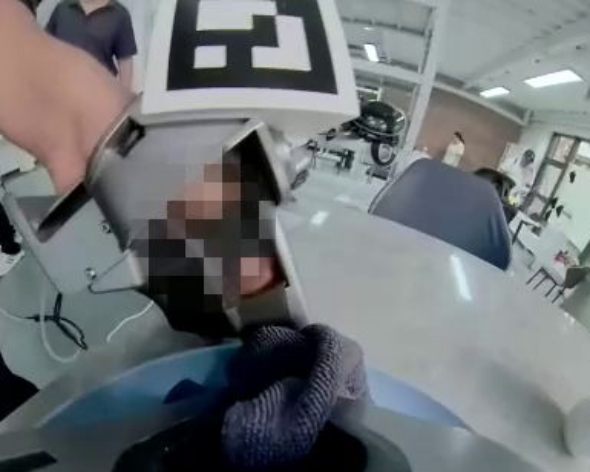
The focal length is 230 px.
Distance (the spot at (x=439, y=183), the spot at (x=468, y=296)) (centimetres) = 50.7
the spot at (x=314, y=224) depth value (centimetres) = 33.0
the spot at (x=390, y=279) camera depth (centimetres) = 25.1
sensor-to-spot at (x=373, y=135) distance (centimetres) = 124.9
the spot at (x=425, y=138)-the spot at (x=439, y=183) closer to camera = spot at (x=439, y=183)
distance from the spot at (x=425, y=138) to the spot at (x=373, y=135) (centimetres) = 540.5
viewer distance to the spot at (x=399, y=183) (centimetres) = 66.6
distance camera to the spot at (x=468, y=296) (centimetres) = 25.2
